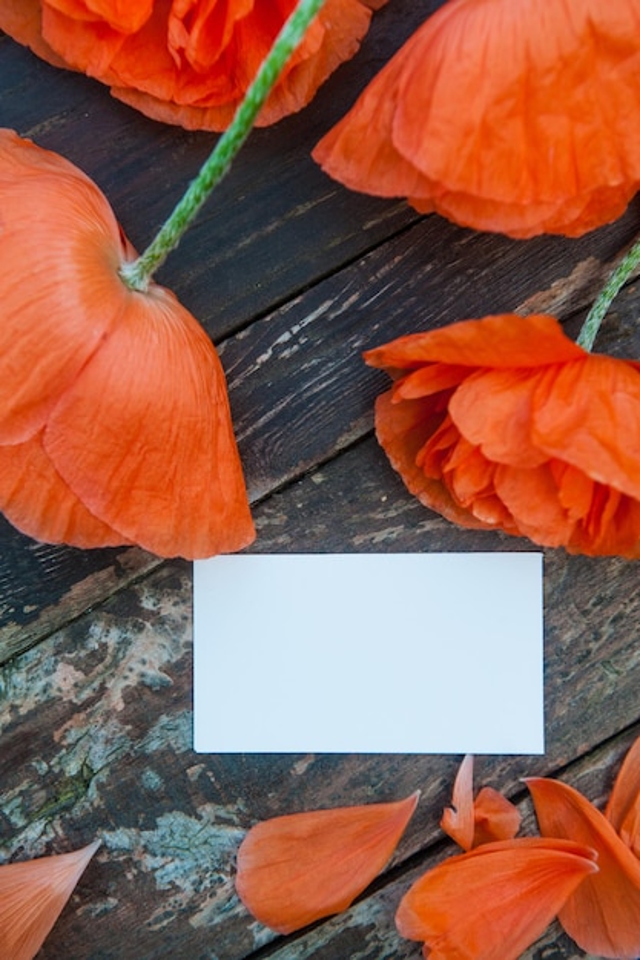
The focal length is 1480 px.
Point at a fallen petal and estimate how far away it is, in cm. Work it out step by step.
Pixel: (493, 897)
Edges: (401, 934), (593, 858)
Apparent size = √((593 − 401)² + (934 − 858)²) = 206 px
Real size ≈ 5.2 cm
Depth = focal length × real size ÷ apparent size = 1480 × 5.2 ÷ 206 = 37.4 cm
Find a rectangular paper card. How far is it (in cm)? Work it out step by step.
Pixel: (369, 652)
Edges: (197, 655), (541, 652)
Apparent size = √((541 − 197)² + (655 − 652)²) = 344 px
Real size ≈ 9.0 cm
Depth = focal length × real size ÷ apparent size = 1480 × 9.0 ÷ 344 = 38.7 cm
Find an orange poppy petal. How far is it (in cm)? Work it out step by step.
Pixel: (154, 436)
Edges: (129, 292), (184, 555)
Apparent size = √((184 − 129)² + (555 − 292)²) = 269 px
Real size ≈ 6.2 cm
Depth = focal length × real size ÷ apparent size = 1480 × 6.2 ÷ 269 = 34.1 cm
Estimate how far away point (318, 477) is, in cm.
38.0
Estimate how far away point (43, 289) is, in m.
0.33
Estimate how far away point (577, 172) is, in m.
0.32
